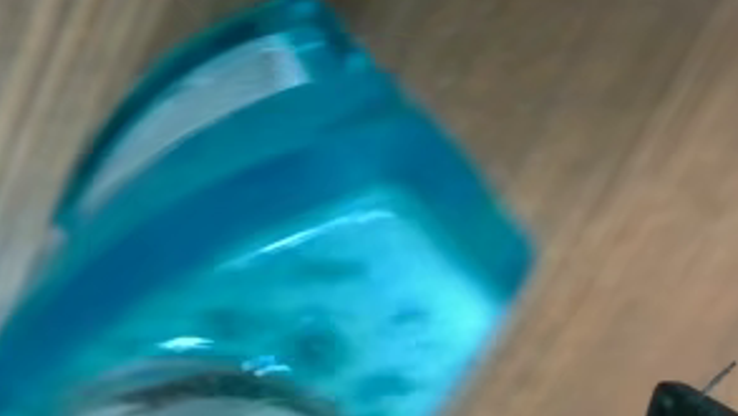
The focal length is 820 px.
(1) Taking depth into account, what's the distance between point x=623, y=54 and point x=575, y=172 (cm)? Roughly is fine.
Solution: 3 centimetres.
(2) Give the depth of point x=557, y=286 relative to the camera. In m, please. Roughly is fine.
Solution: 0.24 metres.
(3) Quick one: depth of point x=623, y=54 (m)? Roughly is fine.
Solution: 0.21 metres.
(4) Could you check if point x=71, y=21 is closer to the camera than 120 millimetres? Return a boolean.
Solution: False
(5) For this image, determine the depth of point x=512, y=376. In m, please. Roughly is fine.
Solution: 0.25 metres.
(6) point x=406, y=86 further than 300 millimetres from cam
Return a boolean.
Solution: False
